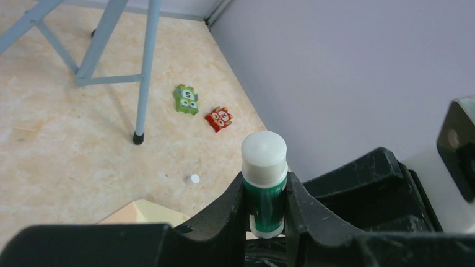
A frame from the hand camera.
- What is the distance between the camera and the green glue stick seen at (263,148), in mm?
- 105 mm.
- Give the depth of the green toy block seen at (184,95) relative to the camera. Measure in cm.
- 62.5 cm.
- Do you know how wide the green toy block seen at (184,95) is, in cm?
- 5.0 cm.
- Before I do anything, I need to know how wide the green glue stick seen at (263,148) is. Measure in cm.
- 1.8 cm.
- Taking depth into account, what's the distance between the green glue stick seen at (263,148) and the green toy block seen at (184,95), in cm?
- 56.5 cm.
